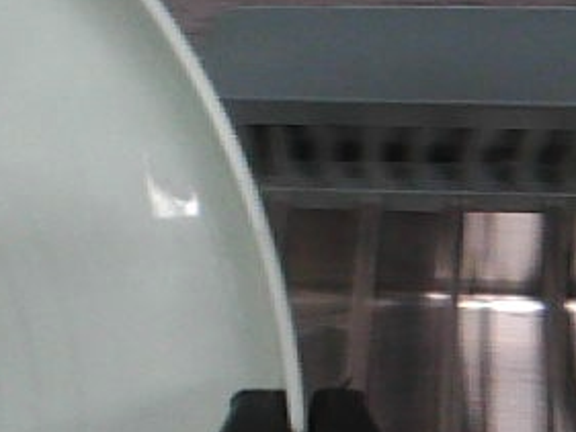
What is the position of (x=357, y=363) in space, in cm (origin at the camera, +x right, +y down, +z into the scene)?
(2.4, 5.1, 34.7)

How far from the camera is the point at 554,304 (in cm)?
34.4

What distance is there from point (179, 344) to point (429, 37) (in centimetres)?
19.9

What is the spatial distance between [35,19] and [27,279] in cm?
4.4

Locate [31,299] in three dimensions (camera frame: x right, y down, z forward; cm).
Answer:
(-4.2, 1.4, 16.9)

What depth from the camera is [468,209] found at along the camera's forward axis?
14.22 inches

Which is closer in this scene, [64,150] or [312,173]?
[64,150]

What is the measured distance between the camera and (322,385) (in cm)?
34.8

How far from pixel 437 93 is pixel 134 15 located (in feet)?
0.586

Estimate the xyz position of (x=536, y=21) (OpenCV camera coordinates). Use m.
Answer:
(0.081, -0.064, 0.331)

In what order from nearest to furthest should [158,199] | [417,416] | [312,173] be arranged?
[158,199], [417,416], [312,173]

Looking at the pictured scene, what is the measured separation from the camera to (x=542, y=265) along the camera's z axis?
1.147 feet

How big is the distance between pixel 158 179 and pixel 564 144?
0.222 m

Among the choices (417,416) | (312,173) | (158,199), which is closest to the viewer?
(158,199)

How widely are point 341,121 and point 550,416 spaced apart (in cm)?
11.9

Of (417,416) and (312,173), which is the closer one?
(417,416)

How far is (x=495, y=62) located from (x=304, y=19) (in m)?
0.065

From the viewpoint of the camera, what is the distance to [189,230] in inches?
6.43

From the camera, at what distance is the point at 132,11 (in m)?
0.163

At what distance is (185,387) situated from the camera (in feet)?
0.528

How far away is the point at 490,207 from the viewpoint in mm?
360

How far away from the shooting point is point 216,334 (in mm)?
160
